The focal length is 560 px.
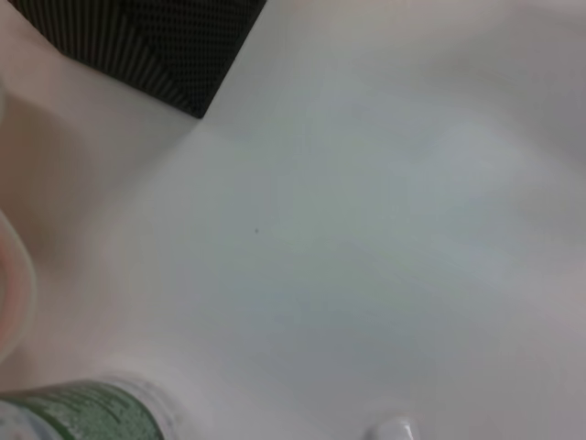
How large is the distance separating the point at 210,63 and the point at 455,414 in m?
0.154

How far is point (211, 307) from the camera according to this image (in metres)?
0.210

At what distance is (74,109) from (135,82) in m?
0.032

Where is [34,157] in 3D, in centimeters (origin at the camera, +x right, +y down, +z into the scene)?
(-10.3, -2.7, 23.0)

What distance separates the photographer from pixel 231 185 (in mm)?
218

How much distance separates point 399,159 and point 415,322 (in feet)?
0.200

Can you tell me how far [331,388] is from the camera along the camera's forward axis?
20.0cm

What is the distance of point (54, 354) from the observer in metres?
0.214

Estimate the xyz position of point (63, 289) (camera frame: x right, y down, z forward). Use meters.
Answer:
(-0.086, 0.026, 0.218)

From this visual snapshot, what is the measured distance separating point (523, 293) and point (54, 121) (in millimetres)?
194

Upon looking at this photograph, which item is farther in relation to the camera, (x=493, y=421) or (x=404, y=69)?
(x=404, y=69)

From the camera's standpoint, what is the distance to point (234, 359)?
0.675 feet

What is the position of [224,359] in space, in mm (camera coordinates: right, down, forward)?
(-23, 51, 206)

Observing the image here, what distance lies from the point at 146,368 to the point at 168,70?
0.355 feet

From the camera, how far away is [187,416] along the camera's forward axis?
0.204 meters

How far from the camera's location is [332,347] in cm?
20.3

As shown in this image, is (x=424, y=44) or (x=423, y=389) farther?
(x=424, y=44)

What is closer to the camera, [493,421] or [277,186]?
[493,421]

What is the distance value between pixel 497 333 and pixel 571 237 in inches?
1.71

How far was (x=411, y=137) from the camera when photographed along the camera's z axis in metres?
0.214

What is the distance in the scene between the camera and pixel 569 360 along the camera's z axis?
0.193 meters
